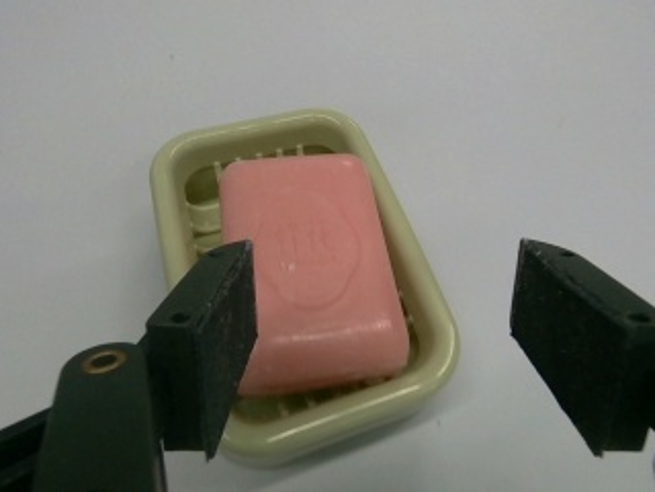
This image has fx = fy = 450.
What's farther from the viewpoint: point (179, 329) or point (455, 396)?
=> point (455, 396)
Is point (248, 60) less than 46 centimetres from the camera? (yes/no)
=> yes
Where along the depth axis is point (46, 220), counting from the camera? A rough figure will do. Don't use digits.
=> nineteen centimetres
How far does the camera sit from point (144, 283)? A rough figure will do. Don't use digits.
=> eighteen centimetres
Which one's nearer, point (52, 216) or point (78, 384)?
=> point (78, 384)
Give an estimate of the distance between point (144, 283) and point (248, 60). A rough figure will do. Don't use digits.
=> fourteen centimetres
